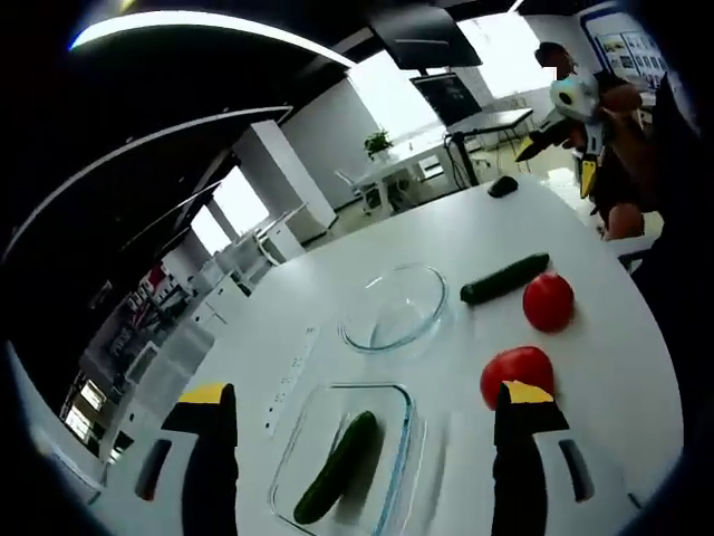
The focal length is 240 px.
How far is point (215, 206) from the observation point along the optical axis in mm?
4820

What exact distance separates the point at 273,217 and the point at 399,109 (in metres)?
3.125

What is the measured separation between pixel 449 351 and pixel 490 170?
3.243m

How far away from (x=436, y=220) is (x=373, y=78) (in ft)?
13.921

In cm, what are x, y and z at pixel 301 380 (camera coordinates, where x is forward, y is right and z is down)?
(38.4, -11.4, 19.5)

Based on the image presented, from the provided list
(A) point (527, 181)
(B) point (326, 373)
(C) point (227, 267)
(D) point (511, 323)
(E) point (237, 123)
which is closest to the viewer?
(D) point (511, 323)

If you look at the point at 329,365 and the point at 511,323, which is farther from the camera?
the point at 329,365

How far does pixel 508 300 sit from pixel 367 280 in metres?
0.324

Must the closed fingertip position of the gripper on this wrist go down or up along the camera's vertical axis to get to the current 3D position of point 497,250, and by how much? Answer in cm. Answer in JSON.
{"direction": "up", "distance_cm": 8.9}

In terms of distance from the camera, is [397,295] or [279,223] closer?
[397,295]

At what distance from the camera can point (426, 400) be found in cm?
24.4

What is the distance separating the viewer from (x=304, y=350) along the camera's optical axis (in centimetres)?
45.6

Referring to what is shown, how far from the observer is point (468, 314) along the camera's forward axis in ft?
1.033

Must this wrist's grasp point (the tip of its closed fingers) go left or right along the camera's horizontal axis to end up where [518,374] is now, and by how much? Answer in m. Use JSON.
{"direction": "right", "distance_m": 0.130}

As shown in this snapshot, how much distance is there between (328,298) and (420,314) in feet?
0.906

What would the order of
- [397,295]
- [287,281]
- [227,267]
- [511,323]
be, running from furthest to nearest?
[227,267] > [287,281] > [397,295] > [511,323]

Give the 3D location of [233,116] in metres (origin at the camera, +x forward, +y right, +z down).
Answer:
(2.648, -2.039, -2.407)

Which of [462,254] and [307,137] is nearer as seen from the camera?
[462,254]

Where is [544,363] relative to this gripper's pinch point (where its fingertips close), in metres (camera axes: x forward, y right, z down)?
(0.030, 0.164, 0.032)

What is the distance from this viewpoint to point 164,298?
18.944ft

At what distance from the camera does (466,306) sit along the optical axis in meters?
0.328

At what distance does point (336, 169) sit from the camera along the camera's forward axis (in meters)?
4.503

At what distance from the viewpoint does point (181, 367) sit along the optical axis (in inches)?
26.25

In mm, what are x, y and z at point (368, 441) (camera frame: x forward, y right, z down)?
(225, 4, 198)

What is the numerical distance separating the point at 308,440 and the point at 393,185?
2.266 m

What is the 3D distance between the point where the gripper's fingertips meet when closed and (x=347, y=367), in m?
0.255

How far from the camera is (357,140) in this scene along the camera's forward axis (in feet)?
13.251
